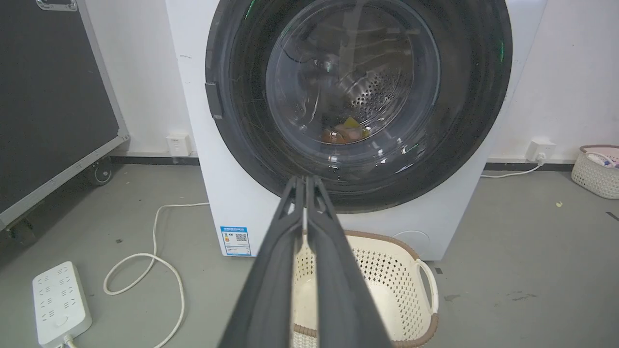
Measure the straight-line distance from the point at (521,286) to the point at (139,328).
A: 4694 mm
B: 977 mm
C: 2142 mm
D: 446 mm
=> B
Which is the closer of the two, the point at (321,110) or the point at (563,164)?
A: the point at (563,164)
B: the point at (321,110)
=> B
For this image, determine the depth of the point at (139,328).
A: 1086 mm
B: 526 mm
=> B
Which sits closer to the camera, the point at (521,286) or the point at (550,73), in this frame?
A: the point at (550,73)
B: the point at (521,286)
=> B
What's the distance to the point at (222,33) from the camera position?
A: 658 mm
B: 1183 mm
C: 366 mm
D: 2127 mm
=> C
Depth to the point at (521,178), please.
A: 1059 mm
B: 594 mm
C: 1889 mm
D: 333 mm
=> A
